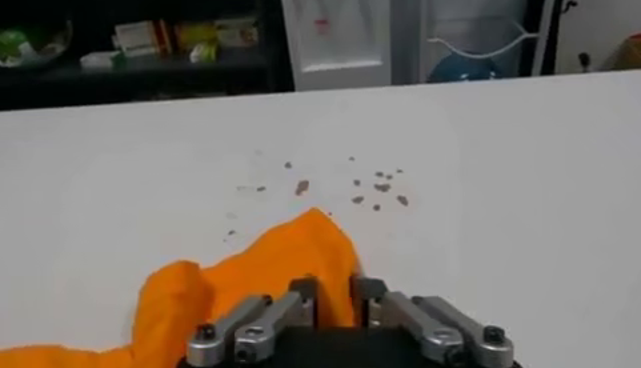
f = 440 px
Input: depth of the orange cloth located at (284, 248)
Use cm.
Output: Close to 26.1 centimetres.
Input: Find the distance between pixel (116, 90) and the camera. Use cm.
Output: 173.0 centimetres.
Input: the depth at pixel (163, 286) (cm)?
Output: Depth: 22.8 centimetres.
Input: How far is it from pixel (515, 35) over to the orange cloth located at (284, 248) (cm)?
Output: Just about 153.8 centimetres.
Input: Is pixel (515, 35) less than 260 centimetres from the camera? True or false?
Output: true
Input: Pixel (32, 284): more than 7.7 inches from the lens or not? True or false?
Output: true
